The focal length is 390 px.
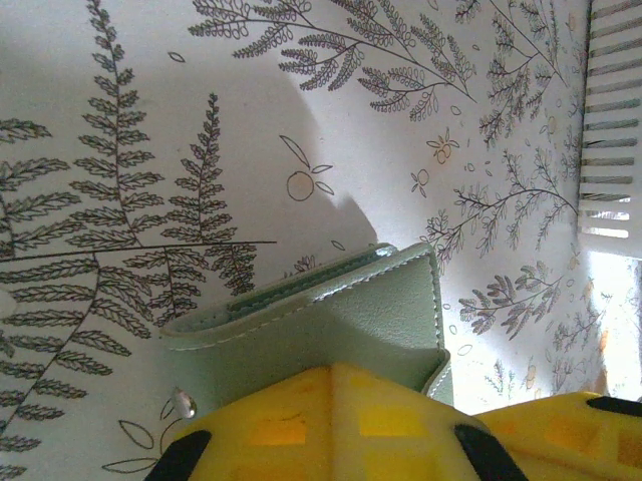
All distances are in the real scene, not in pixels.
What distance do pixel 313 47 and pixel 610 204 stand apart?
0.653ft

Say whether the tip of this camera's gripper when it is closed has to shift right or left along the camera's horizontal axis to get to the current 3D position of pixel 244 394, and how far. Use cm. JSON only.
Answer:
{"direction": "left", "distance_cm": 1.9}

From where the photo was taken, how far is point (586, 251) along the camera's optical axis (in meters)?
0.25

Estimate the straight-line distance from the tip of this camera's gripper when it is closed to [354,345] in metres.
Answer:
0.01

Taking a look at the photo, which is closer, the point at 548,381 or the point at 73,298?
the point at 73,298

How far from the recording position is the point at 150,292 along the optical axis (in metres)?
0.08

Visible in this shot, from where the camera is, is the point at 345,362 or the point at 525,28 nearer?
the point at 345,362

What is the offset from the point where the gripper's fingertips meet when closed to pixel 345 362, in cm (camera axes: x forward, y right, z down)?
(0.4, 0.3, -0.4)

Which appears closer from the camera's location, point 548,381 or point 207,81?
point 207,81

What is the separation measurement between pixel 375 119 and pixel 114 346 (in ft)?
0.30

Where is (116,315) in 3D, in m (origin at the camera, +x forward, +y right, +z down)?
(0.078, -0.042, 0.015)

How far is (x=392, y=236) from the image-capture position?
128mm

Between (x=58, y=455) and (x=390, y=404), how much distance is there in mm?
64

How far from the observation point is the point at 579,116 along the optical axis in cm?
21.9

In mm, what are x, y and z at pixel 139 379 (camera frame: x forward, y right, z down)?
(82, -39, 29)

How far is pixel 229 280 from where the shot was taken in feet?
0.30

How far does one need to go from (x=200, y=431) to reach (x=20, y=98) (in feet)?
0.21

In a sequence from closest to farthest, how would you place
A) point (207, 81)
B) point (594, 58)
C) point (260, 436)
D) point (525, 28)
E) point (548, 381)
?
point (260, 436)
point (207, 81)
point (525, 28)
point (594, 58)
point (548, 381)

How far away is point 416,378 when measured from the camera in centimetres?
11.4

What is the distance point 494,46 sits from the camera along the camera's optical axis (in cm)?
15.5

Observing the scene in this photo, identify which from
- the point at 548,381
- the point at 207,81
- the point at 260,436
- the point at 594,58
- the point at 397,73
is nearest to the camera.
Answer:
the point at 260,436

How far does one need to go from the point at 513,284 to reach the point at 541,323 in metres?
0.05

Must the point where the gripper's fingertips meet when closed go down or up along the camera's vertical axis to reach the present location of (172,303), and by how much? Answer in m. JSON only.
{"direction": "up", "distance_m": 0.021}

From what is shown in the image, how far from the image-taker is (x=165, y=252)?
8.3cm

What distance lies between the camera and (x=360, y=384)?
0.08m

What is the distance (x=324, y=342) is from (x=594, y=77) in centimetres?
22.1

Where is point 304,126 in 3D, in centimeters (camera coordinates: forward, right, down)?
(10.2, -0.5, -3.0)
